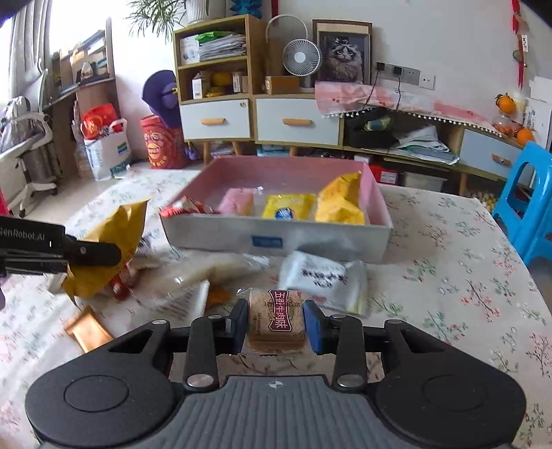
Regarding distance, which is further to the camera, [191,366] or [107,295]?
[107,295]

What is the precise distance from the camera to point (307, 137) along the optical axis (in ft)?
3.379

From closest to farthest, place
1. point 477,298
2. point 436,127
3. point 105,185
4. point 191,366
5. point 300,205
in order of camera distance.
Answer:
point 191,366 → point 477,298 → point 300,205 → point 436,127 → point 105,185

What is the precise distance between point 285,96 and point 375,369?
104.4 centimetres

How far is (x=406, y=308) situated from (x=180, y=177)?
0.452 metres

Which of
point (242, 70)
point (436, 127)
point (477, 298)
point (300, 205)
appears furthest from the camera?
point (242, 70)

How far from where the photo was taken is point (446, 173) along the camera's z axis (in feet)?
3.173

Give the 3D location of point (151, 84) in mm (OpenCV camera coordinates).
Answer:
(-653, -824, 1023)

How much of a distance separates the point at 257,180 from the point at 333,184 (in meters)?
0.160

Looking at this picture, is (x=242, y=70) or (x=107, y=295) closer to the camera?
(x=107, y=295)

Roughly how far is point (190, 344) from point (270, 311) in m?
0.056

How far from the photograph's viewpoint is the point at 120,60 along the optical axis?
1183 millimetres

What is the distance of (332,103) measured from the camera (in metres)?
0.903

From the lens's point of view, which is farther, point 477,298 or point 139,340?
point 477,298

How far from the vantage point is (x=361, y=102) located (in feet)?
2.864

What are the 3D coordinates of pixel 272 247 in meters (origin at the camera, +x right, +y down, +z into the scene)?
(-0.006, 0.004, 0.266)

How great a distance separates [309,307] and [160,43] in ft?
5.549

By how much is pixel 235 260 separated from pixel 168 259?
0.321ft

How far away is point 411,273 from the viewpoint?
24.7 centimetres

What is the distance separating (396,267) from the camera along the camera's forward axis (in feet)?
0.834

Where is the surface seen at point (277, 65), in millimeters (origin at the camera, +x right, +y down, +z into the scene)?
(0, -812, 963)

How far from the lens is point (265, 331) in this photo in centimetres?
11.8

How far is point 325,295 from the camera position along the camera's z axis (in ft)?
0.694
